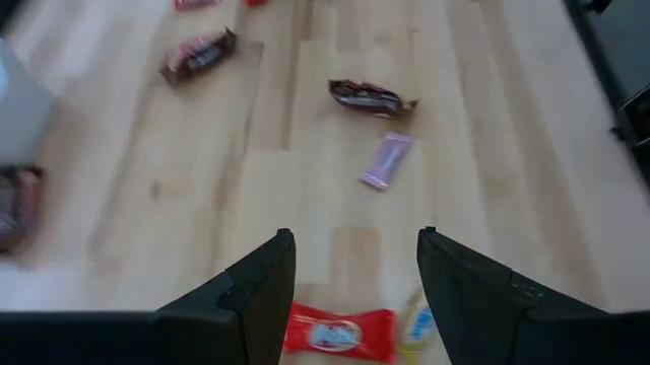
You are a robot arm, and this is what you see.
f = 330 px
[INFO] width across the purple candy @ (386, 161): 2.4 cm.
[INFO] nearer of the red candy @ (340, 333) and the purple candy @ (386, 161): The red candy.
